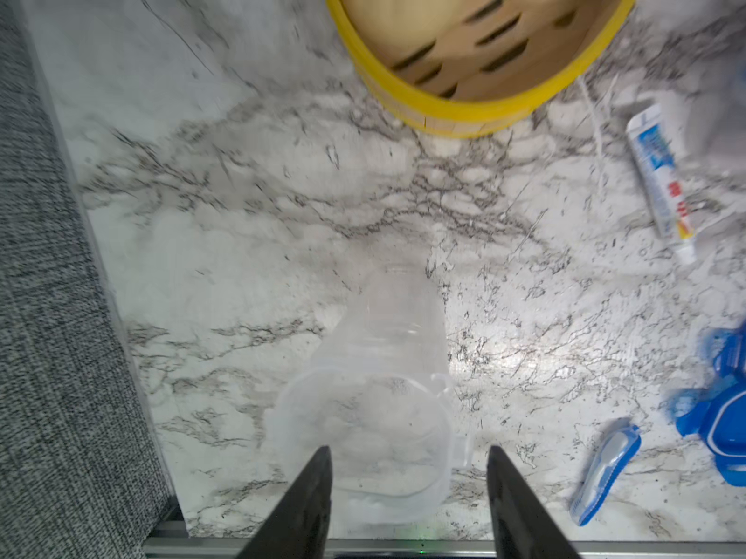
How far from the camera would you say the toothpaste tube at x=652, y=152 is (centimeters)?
Roughly 20.7 cm
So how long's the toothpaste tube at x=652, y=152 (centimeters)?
Roughly 10.9 cm
